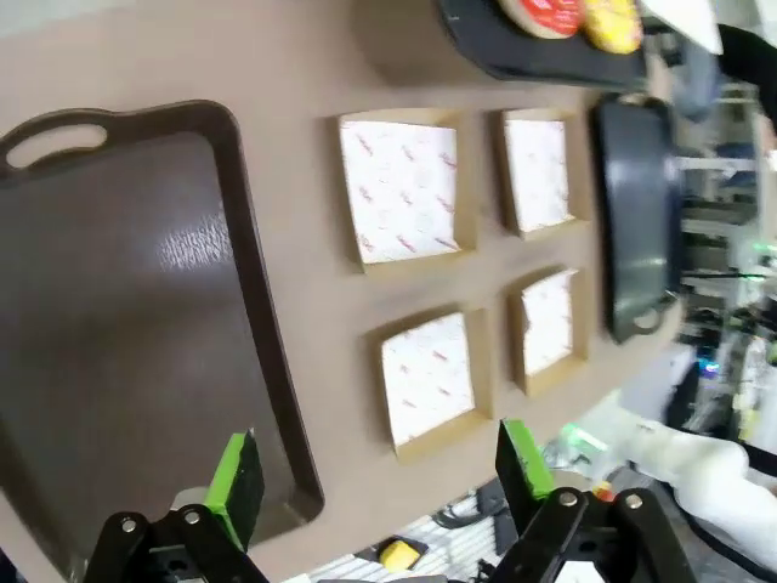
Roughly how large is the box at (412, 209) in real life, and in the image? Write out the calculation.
Actual size ≈ 15.7 cm
Opposite edges: (400, 110), (420, 269)
Apparent size = √((420 − 400)² + (269 − 110)²) = 160 px
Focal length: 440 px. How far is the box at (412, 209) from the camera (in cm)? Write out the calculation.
Depth = focal length × actual size / apparent size = 440 × 15.7 / 160 = 43.2 cm
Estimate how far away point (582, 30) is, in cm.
33.8
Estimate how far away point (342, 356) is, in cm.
40.6
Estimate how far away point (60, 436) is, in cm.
28.0
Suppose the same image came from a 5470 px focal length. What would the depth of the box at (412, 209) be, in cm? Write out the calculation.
Depth = focal length × actual size / apparent size = 5470 × 15.7 / 160 = 536.7 cm
